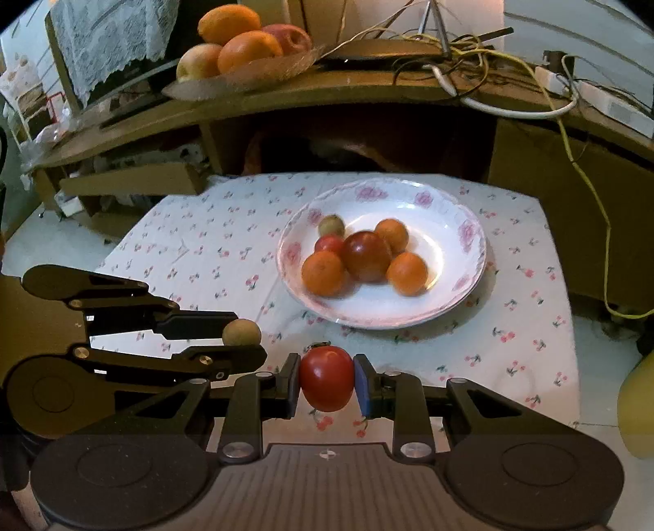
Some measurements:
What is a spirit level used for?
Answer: It is used to check whether a surface is perfectly horizontal or vertical.
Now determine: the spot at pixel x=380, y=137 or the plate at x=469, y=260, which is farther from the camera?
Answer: The spot at pixel x=380, y=137 lies farther out.
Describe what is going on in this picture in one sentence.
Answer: A black gripper holds a red tomato over a table with a flowery cloth, where a plate holds several more small round fruits or tomatoes, with a cluttered wooden shelf behind.
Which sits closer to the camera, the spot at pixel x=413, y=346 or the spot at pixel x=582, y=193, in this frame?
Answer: I'd say the spot at pixel x=413, y=346.
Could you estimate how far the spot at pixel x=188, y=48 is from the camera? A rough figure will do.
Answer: Around 45 centimetres.
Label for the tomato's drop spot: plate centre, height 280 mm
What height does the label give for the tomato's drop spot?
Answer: 280 mm
